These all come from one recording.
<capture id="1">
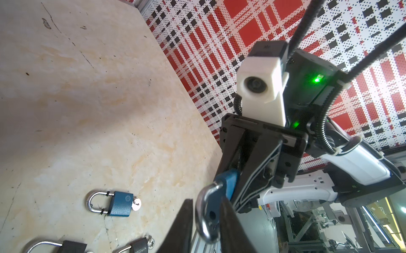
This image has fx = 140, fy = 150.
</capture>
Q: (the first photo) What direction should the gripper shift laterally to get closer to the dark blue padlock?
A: Left
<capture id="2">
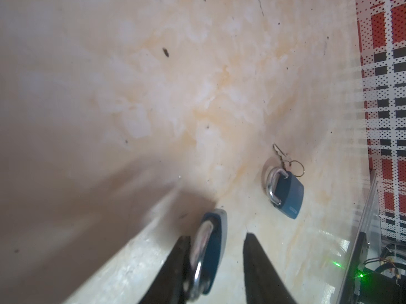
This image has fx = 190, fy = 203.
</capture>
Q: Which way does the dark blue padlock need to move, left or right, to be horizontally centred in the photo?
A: Left
